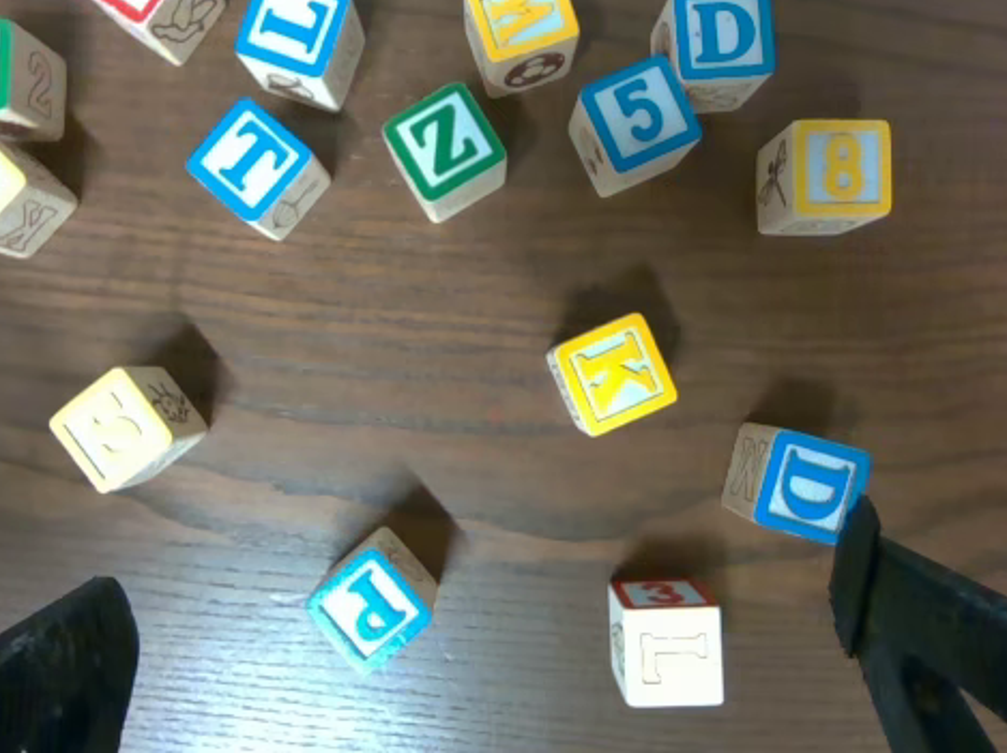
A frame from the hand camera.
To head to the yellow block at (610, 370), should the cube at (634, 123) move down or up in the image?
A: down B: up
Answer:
A
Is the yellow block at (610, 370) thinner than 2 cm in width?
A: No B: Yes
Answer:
A
